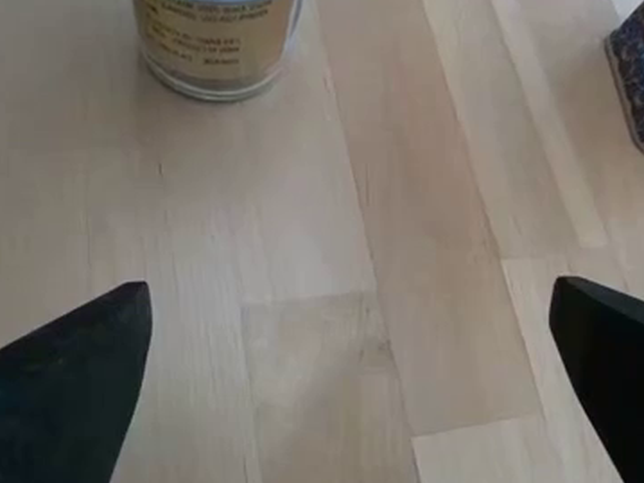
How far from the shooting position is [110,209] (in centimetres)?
19.2

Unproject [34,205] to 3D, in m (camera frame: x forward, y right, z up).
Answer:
(0.188, -0.095, 0.012)

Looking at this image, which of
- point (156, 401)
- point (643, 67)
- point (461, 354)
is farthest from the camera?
point (643, 67)

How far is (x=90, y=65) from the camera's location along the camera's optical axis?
0.209 meters

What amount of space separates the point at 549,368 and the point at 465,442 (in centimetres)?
4.0

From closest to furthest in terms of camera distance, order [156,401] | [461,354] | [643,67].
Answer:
[156,401]
[461,354]
[643,67]

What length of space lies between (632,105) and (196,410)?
0.687 ft

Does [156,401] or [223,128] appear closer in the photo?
[156,401]

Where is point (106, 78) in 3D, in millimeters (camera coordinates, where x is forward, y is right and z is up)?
(209, -80, 60)

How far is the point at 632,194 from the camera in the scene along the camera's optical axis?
235 millimetres

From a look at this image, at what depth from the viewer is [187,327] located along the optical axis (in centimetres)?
18.4

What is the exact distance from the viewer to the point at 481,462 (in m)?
0.188

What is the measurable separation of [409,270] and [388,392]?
4.2cm

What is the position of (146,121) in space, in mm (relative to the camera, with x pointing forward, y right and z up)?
(206, -64, 43)

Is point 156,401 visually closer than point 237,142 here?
Yes

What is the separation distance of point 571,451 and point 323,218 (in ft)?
0.364

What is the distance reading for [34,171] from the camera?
7.54 inches

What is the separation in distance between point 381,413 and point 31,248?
4.85 inches

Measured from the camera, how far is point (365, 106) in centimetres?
22.5

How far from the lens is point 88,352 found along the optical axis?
0.265 ft

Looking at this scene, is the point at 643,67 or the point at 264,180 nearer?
the point at 264,180

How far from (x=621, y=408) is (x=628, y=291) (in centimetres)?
14.5

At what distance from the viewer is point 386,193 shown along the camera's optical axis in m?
0.214
